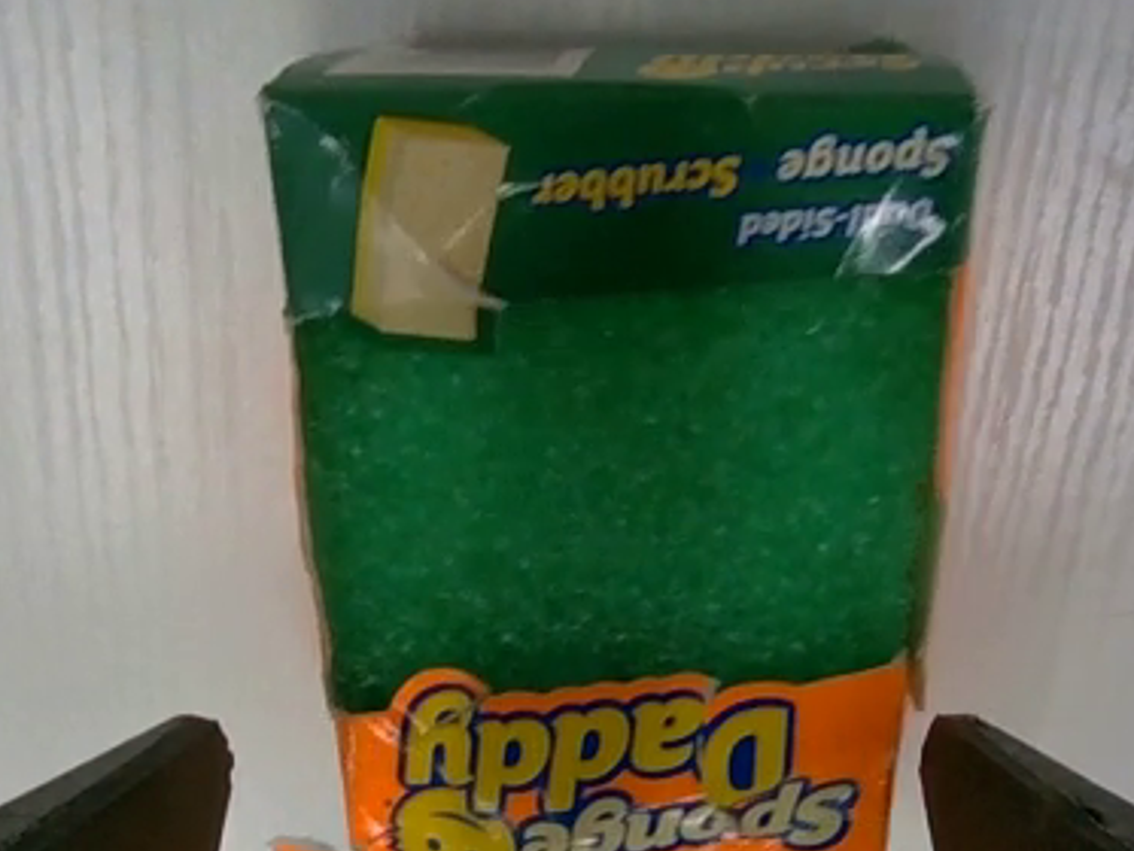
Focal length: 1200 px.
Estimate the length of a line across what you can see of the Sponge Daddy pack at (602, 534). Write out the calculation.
True size ≈ 6.9 cm
Endpoints: (311, 534), (931, 534)
Size in pixels = 931 - 311 = 620 px
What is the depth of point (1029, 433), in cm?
17.0
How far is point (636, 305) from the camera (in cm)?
12.0
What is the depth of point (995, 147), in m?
0.154
